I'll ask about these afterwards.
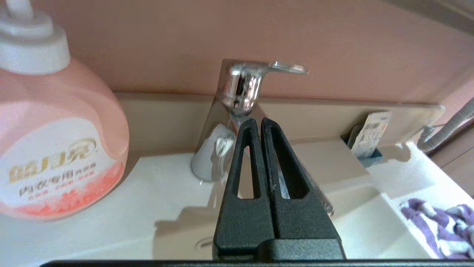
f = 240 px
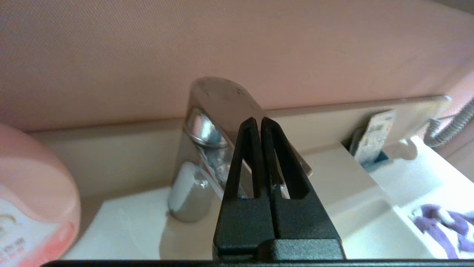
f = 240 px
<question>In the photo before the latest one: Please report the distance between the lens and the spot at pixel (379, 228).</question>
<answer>approximately 0.388 meters</answer>
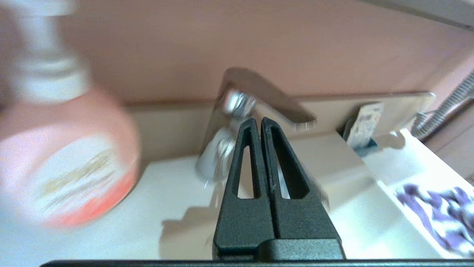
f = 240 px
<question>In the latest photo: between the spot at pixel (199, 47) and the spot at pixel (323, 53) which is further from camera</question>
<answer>the spot at pixel (323, 53)</answer>
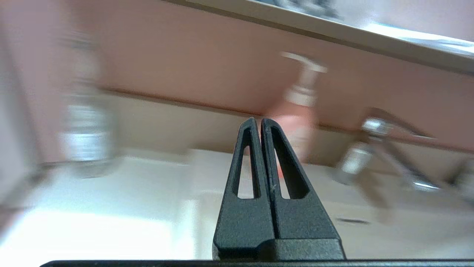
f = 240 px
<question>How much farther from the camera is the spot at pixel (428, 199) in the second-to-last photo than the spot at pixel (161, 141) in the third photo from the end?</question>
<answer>0.226 meters</answer>
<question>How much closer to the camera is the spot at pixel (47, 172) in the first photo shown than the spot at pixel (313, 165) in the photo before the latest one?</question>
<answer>0.229 meters</answer>
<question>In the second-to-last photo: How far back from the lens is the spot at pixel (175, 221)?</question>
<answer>approximately 0.295 meters</answer>
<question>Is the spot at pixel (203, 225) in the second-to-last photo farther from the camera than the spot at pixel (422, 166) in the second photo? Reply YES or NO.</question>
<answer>NO</answer>
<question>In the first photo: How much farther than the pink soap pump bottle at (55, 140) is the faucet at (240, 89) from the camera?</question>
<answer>approximately 0.044 meters</answer>
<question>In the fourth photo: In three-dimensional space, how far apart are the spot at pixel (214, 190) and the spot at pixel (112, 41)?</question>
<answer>approximately 0.286 meters</answer>
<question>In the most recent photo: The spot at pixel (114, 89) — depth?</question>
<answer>approximately 0.422 meters</answer>
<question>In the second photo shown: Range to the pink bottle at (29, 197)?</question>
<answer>approximately 0.150 meters</answer>
